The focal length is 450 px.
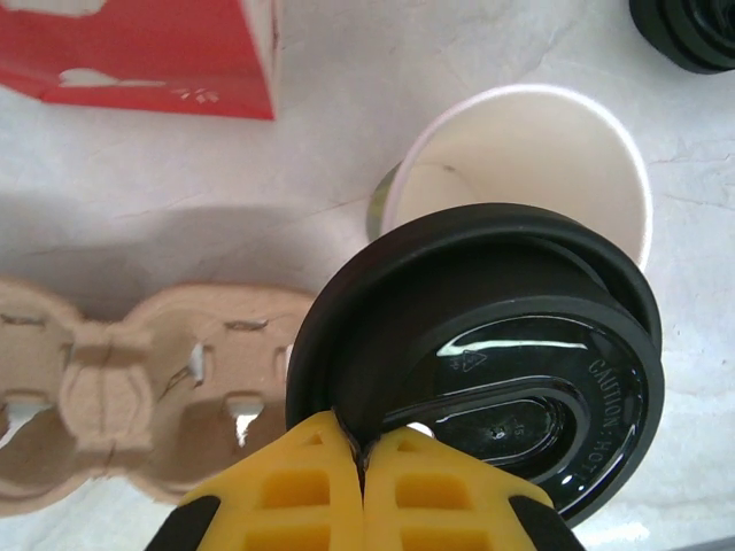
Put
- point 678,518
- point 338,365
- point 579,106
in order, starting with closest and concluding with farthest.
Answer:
point 338,365
point 579,106
point 678,518

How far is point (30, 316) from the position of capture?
216 millimetres

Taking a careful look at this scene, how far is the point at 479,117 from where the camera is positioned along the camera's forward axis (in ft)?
0.489

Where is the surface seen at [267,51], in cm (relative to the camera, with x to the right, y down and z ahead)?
(-3.1, -7.5, 14.9)

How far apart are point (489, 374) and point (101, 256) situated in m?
0.205

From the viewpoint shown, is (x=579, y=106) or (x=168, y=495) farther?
(x=168, y=495)

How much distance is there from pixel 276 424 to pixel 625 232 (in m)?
0.182

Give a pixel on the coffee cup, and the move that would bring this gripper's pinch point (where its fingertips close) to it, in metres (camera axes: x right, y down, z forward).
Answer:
(524, 149), offset (0.062, -0.084, 0.080)

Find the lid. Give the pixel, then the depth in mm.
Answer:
(482, 356), 87 mm

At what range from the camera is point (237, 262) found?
0.231m

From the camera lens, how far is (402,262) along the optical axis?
3.28 inches

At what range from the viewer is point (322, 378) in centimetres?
9.5

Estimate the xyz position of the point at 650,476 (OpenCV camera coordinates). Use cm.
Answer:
(19.0, 13.1, 29.2)

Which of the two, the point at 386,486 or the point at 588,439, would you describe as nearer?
the point at 386,486

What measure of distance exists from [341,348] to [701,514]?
0.349 metres

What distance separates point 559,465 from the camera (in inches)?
3.97

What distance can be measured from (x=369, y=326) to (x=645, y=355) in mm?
55

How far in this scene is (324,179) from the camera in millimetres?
230

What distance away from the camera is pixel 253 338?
0.237m
